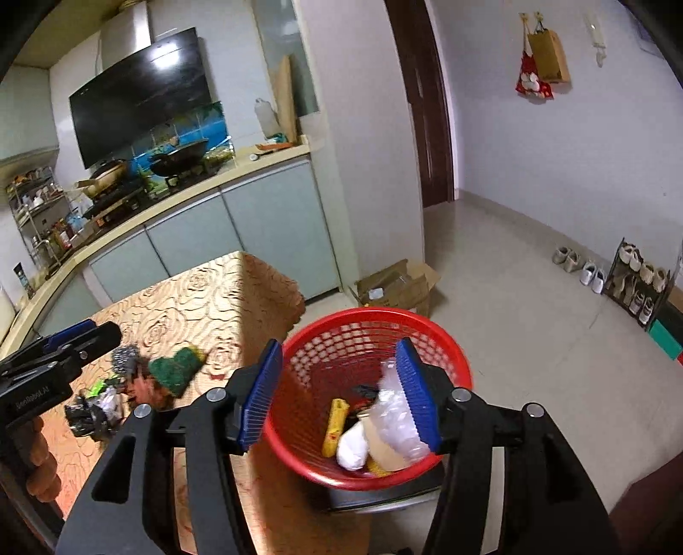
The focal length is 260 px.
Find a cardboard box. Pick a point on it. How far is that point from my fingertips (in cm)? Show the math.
Where the fingertips would meet: at (341, 353), depth ≈ 12.9 cm
Cardboard box: at (406, 284), depth ≈ 98.8 cm
Forward = object depth − fingertip depth = 98.8 − 12.9 = 85.9 cm
Right of the fingertips ≈ 25.6 cm
Down from the fingertips ≈ -2.4 cm
Straight-line distance = √(forward² + right² + down²) = √(85.9² + 25.6² + (-2.4)²) = 89.7 cm
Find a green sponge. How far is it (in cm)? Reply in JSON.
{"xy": [174, 372], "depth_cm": 24.6}
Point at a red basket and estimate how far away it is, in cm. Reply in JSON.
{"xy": [337, 353], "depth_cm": 33.0}
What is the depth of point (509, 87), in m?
1.083
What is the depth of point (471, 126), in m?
1.587
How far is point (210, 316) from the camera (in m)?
0.351
